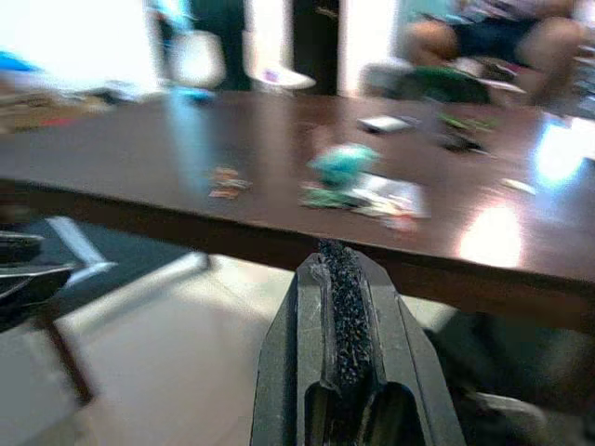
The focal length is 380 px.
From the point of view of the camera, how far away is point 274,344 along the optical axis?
74mm

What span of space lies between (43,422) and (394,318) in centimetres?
114.7

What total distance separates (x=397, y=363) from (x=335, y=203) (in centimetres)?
38.2

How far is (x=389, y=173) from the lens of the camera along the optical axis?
0.520 meters

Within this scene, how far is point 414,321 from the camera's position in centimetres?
7.8

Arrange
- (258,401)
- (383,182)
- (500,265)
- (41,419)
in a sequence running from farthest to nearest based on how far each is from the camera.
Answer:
(41,419), (383,182), (500,265), (258,401)

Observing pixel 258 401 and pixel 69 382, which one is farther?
pixel 69 382

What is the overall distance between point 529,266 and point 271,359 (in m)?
0.341

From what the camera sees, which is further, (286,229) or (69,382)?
(69,382)

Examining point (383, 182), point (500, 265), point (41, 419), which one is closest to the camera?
point (500, 265)

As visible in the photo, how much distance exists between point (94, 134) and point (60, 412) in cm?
70.3

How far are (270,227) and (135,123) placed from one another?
632 millimetres

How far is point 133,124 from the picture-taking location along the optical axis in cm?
87.4

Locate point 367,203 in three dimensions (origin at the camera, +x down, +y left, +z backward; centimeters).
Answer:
(-1.7, -8.1, -44.3)

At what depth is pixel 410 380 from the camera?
66mm

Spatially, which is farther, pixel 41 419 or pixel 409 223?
pixel 41 419

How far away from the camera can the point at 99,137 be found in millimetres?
825

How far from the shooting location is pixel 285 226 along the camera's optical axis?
406mm

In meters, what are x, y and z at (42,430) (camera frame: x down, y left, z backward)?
(0.533, 0.644, -0.947)

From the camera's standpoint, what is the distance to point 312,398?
6.5 centimetres

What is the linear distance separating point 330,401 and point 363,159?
1.569ft

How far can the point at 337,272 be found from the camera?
0.089 metres

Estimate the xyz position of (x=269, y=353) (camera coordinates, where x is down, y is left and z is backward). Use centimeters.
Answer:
(2.6, 0.6, -7.3)
